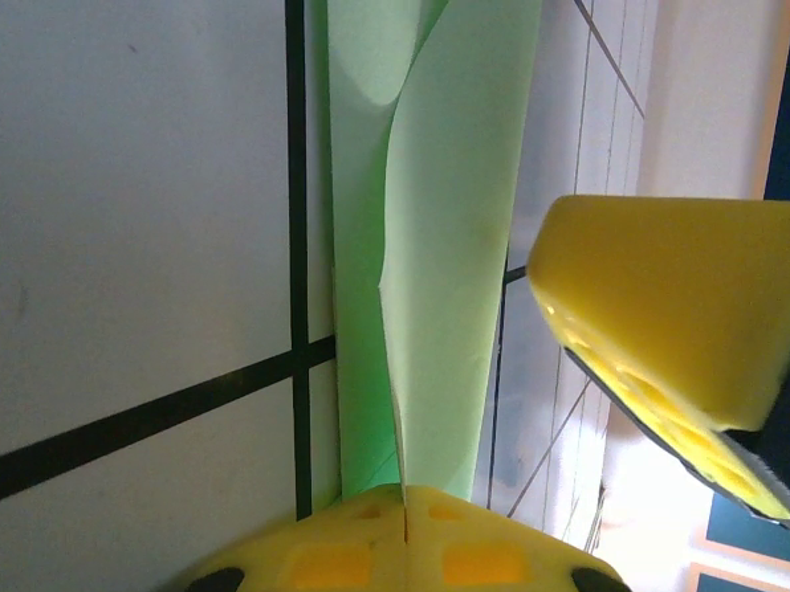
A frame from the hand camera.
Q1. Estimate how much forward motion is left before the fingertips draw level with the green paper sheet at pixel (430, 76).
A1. 1.3 inches

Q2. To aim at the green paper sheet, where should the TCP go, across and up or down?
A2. right 0.2 inches, up 2.8 inches

